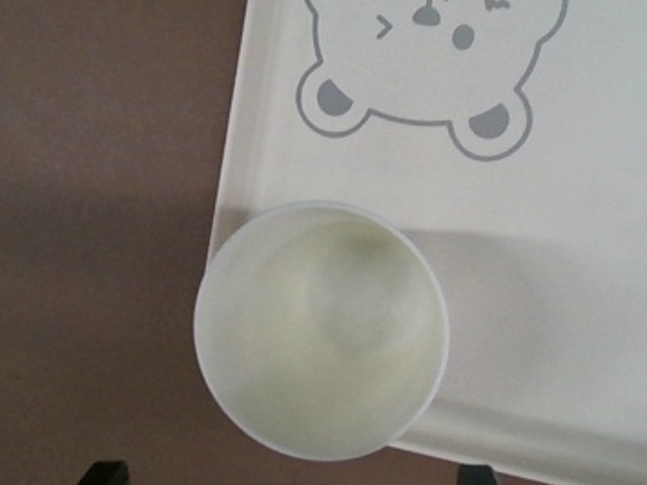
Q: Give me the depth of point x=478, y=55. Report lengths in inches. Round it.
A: 11 inches.
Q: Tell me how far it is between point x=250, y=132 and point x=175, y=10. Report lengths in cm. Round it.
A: 6 centimetres.
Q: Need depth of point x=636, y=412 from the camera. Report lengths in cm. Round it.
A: 26 centimetres.
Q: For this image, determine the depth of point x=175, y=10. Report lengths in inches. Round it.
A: 12 inches.
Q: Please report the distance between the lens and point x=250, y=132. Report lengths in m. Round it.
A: 0.29 metres.
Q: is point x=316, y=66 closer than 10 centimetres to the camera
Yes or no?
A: No.
